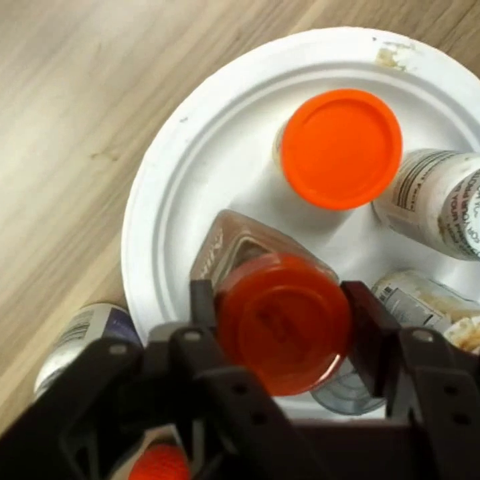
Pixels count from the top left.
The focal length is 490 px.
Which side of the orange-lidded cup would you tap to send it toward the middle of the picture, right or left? Right.
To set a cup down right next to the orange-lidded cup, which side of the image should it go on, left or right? Right.
